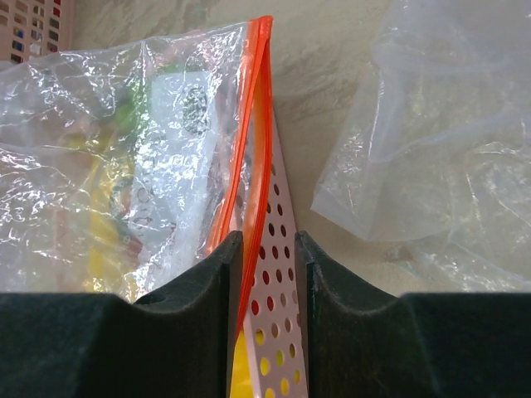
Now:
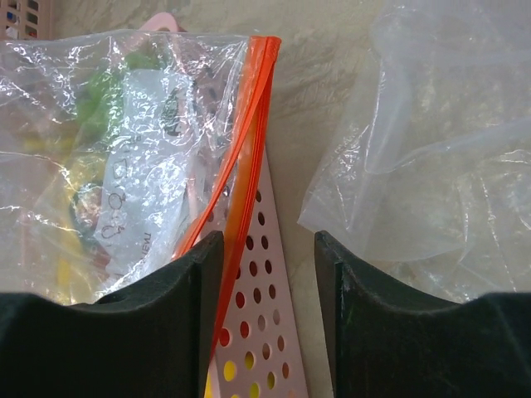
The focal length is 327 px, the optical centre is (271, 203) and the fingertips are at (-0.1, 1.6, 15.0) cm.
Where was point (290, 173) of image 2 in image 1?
[302, 170]
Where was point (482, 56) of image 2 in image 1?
[462, 68]
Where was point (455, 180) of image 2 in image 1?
[443, 170]
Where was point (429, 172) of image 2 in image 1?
[421, 163]
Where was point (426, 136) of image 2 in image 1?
[418, 134]
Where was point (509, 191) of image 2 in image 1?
[488, 179]
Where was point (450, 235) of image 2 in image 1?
[441, 218]
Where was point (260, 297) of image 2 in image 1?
[281, 277]
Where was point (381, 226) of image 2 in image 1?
[382, 212]
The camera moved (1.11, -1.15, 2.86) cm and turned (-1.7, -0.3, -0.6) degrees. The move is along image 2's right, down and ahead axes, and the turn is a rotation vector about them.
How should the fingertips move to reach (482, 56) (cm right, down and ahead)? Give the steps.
In image 1: (462, 68)
Lens distortion: small
Without the rotation = (462, 68) rotated by (1.7, 0.3, 0.6) degrees = (468, 58)
Shift in x = 468 − 482 = -14 px
Pixels from centre = 468 − 271 = 197 px
Depth = (focal length × move right − pixels from centre × move ahead) ÷ shift = (327 × 1.11 − 197 × 2.86) ÷ (-14) = (362.97 − 563.42) ÷ (-14) = -200.45 ÷ (-14) = 14.3 cm
Right of the camera ≈ 9.4 cm
Down from the camera ≈ -6.5 cm
From the fingertips = (right, down, depth) − fingertips = (9.4, -6.5, 14.3) − (-0.1, 1.6, 15.0) = (9.5, -8.1, -0.7) cm
Between the fingers? no
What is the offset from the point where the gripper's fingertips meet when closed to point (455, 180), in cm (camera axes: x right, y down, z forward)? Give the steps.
In image 1: (443, 170)
Lens distortion: small
Without the rotation = (443, 170) rotated by (1.7, 0.3, 0.6) degrees = (446, 162)
Shift in y = 162 − 180 = -18 px
Pixels from centre = 162 − 203 = -41 px
Depth = (focal length × move down − pixels from centre × move ahead) ÷ shift = (327 × (-1.15) − (-41) × 2.86) ÷ (-18) = (-376.05 − (-117.26)) ÷ (-18) = -258.79 ÷ (-18) = 14.4 cm
Right of the camera = (x − centre x) × depth ÷ focal length = (455 − 271) × 14.4 ÷ 327 = 8.1 cm
Down from the camera = (y − centre y) × depth ÷ focal length = (180 − 203) × 14.4 ÷ 327 = -1.0 cm
From the fingertips = (right, down, depth) − fingertips = (8.1, -1.0, 14.4) − (-0.1, 1.6, 15.0) = (8.2, -2.6, -0.6) cm
Between the fingers? no
